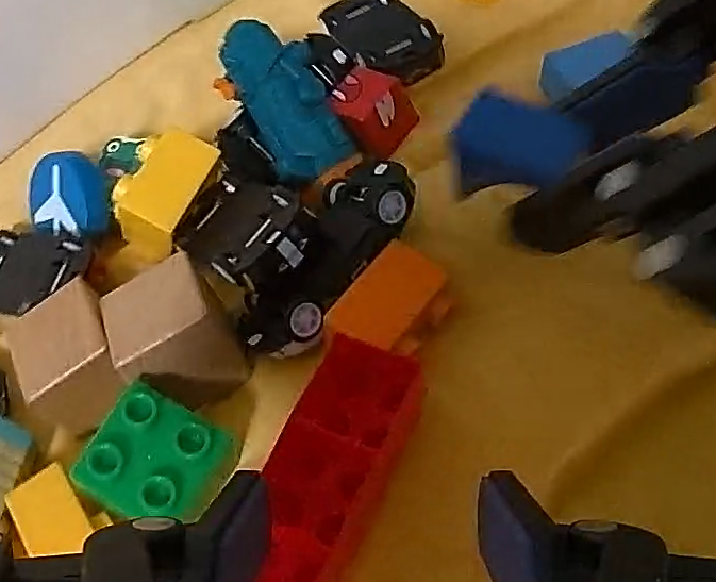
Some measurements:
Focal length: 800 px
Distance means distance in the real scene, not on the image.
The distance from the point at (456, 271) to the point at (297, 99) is 2.9 inches.
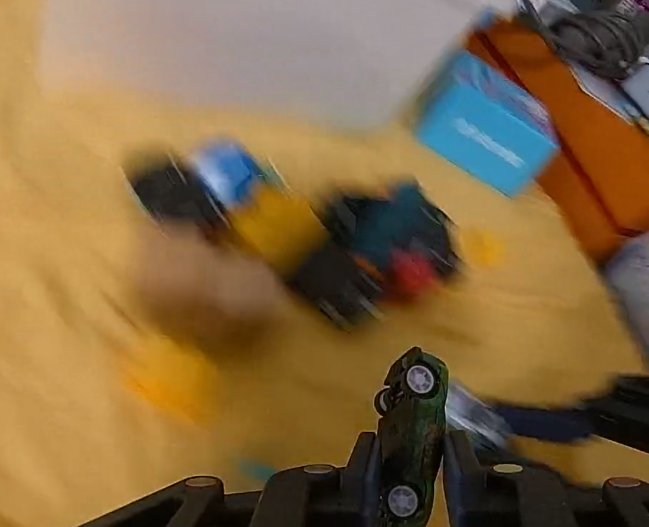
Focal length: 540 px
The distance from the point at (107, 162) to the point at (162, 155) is 1.2 inches.
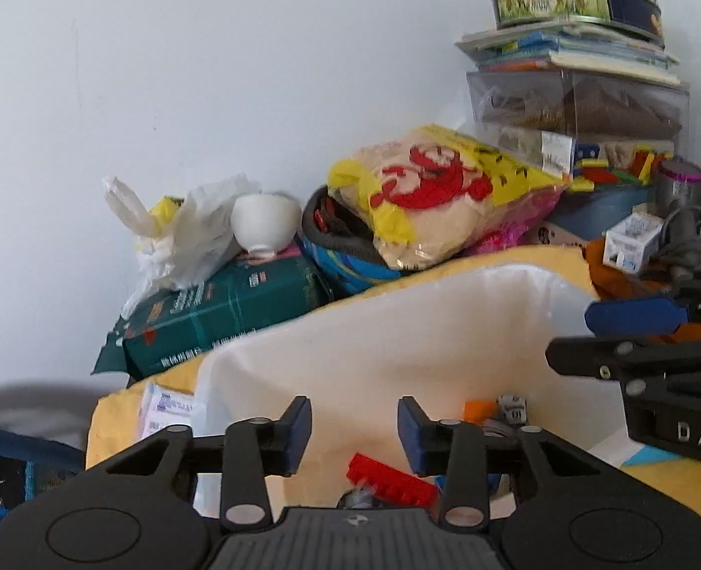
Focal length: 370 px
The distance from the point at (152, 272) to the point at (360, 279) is 10.2 inches.
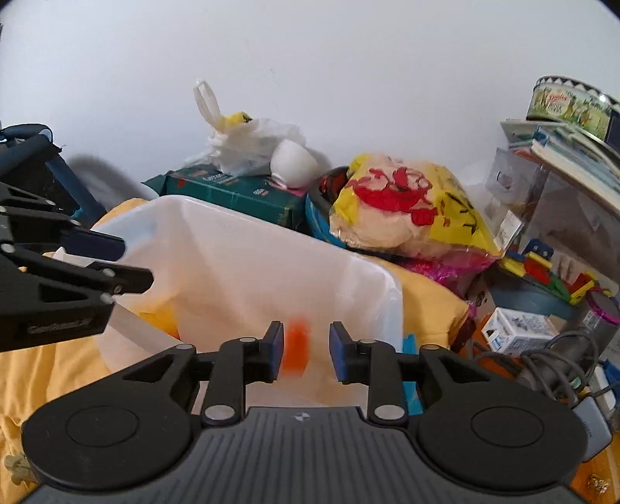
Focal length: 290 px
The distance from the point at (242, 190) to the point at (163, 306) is 9.5 inches.
